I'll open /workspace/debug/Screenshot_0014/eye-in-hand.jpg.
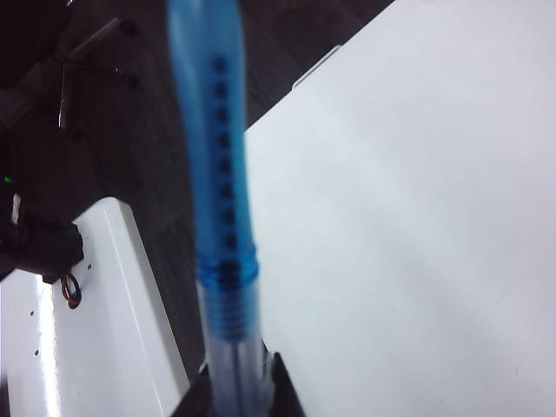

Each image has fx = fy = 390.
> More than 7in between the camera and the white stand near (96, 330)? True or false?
True
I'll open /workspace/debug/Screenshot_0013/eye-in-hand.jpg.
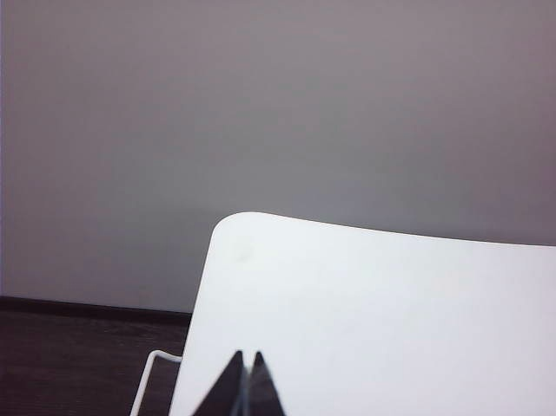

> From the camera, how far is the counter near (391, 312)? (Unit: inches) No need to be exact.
15in
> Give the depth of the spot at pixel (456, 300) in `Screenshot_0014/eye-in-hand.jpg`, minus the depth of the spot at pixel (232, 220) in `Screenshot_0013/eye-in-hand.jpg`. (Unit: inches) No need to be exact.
-5in
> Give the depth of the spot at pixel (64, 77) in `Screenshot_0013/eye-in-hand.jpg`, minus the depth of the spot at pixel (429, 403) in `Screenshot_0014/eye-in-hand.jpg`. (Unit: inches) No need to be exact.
18in
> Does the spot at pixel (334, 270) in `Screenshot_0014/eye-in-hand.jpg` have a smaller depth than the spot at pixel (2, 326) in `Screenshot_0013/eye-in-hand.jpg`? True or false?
True
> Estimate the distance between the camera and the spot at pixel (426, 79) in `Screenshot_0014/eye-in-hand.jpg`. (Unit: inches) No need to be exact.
17in
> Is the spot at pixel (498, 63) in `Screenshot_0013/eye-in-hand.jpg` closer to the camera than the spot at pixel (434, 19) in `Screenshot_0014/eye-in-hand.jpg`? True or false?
False
